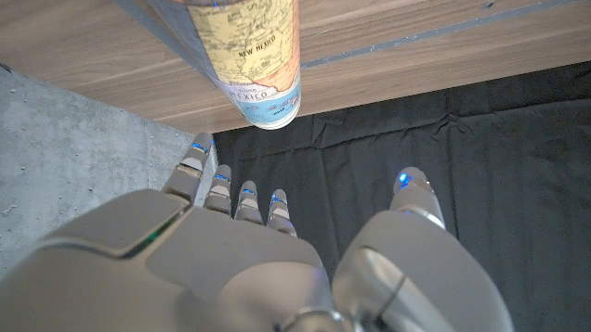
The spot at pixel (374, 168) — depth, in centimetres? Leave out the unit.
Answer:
67.1
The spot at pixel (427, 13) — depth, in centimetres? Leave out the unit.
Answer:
28.2
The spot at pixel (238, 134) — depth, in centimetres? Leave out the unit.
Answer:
72.7
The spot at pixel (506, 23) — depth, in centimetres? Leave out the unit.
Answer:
32.8
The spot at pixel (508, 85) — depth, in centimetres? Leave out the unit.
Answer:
60.3
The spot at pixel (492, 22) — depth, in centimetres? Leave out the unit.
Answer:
32.0
